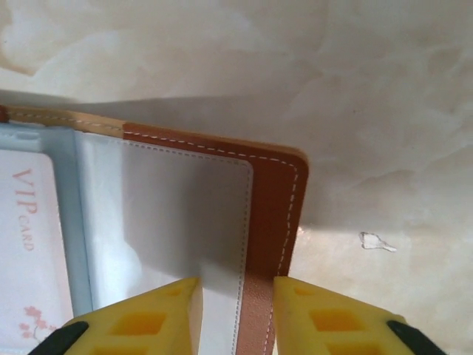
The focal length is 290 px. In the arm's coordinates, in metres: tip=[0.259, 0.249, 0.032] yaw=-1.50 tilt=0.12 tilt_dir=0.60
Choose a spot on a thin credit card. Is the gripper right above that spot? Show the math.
Thin credit card: at (35, 295)
Spot straight below the gripper: (240, 261)
Offset right in the image ≈ -0.078 m
Offset up in the image ≈ -0.013 m
Image right, in the arm's axes = (cos(yaw), sin(yaw)) = (cos(-1.50), sin(-1.50)) = (0.071, -0.997)
Image up, in the arm's axes = (-sin(yaw), cos(yaw)) = (0.997, 0.071)
Move = offset right * image right + offset up * image up = -0.078 * (0.071, -0.997) + (-0.013) * (0.997, 0.071) = (-0.018, 0.077) m
Target = tip + move = (0.259, 0.249) + (-0.018, 0.077) = (0.241, 0.326) m
Length of the move = sqrt((-0.018)^2 + 0.077^2) = 0.079 m
Lined up (within 0.02 m)? 0.079 >= 0.02, so no
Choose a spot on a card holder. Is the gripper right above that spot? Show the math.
Card holder: at (178, 205)
Spot straight below the gripper: (240, 261)
Offset right in the image ≈ -0.022 m
Offset up in the image ≈ 0.023 m
Image right, in the arm's axes = (cos(yaw), sin(yaw)) = (cos(-1.50), sin(-1.50)) = (0.071, -0.997)
Image up, in the arm's axes = (-sin(yaw), cos(yaw)) = (0.997, 0.071)
Move = offset right * image right + offset up * image up = -0.022 * (0.071, -0.997) + 0.023 * (0.997, 0.071) = (0.021, 0.024) m
Target = tip + move = (0.259, 0.249) + (0.021, 0.024) = (0.280, 0.273) m
Length of the move = sqrt(0.021^2 + 0.024^2) = 0.032 m
Lined up (within 0.02 m)? 0.032 >= 0.02, so no
